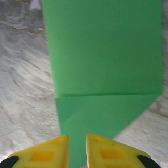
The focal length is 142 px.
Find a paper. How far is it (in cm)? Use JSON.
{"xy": [104, 54], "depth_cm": 13.4}
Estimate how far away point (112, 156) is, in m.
0.072
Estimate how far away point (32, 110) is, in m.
0.197
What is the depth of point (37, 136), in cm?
19.3
